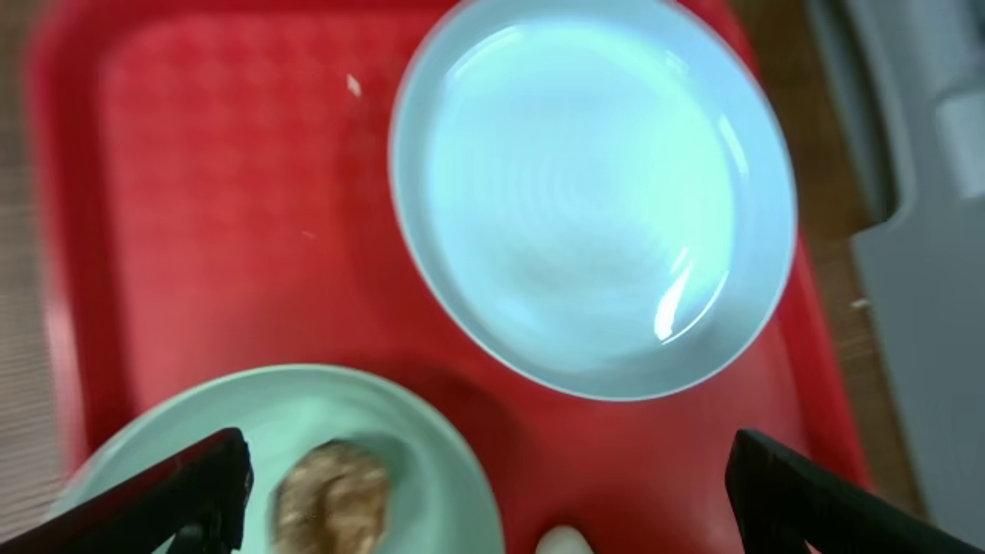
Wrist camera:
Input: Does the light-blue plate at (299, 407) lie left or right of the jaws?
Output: Easy: left.
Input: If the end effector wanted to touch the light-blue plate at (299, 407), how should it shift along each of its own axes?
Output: Move 6.7 cm to the left, 4.5 cm down and 6.5 cm forward.
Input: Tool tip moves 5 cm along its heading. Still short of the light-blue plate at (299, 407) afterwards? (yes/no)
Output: Yes
